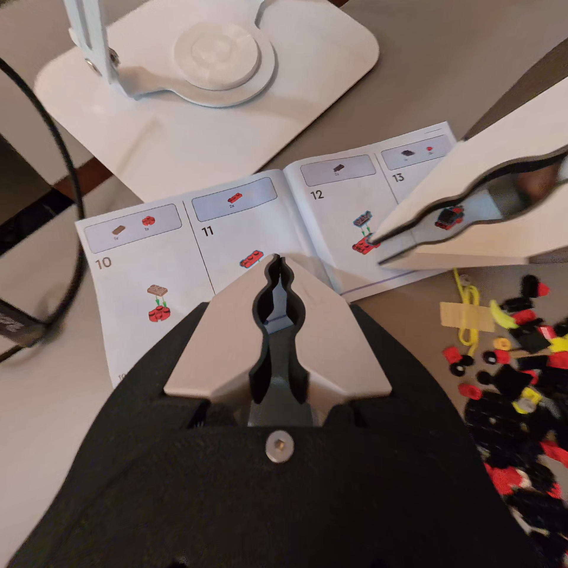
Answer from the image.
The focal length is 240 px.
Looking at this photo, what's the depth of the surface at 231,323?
I'd say 86mm.
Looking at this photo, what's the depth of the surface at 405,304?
I'd say 153mm.
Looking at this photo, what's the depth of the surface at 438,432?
I'd say 56mm.
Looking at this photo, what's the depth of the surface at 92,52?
I'd say 136mm.
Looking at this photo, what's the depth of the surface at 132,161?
I'd say 161mm.
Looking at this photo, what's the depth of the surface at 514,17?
I'd say 212mm.
